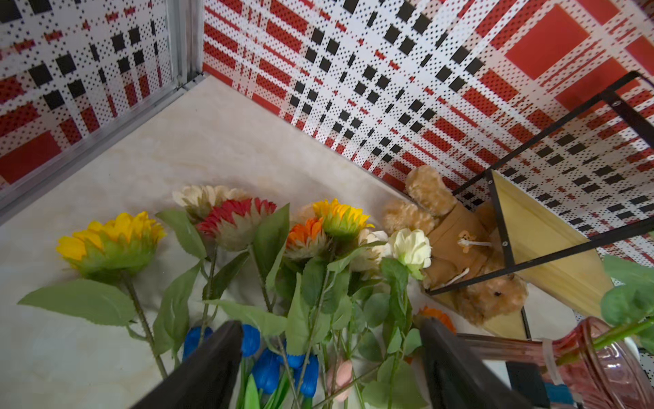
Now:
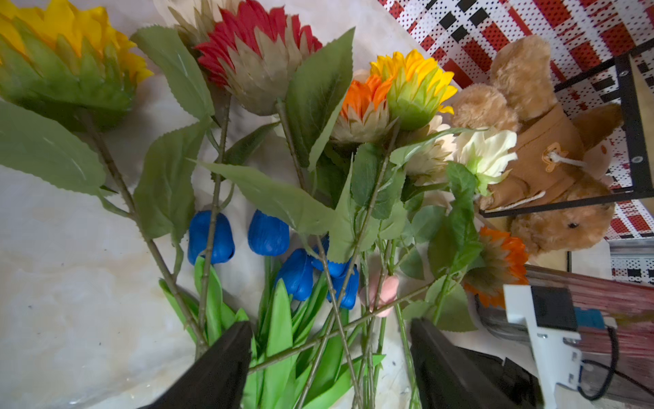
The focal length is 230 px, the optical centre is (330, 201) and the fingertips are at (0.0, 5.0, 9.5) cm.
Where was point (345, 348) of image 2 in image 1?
out of view
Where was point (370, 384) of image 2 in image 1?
out of view
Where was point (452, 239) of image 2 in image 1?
[393, 322]
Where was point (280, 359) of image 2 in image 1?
out of view
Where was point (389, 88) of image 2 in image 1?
[322, 223]
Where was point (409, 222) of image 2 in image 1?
[361, 310]
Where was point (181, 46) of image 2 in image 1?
[187, 219]
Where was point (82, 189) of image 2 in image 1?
[115, 323]
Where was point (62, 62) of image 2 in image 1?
[120, 248]
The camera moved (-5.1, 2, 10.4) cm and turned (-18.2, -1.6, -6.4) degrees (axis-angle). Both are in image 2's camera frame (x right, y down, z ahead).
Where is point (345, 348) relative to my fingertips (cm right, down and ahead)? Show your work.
Match in image 1: out of view, so can't triangulate
Depth by eye ≈ 19.7 cm
Right of the camera ≈ 1.3 cm
Down from the camera ≈ 11.8 cm
Offset = (right, down, depth) − fingertips = (1.3, 11.8, 19.7) − (0.0, 5.0, 9.5) = (1.3, 6.8, 10.2) cm
If I closed now, would that point be between the fingertips? no
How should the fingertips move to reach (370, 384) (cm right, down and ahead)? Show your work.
Match in image 1: out of view, so can't triangulate
Depth by eye ≈ 21.9 cm
Right of the camera ≈ 3.8 cm
Down from the camera ≈ 16.3 cm
Offset = (right, down, depth) − fingertips = (3.8, 16.3, 21.9) − (0.0, 5.0, 9.5) = (3.8, 11.3, 12.4) cm
If I closed now, would that point be between the fingertips? no
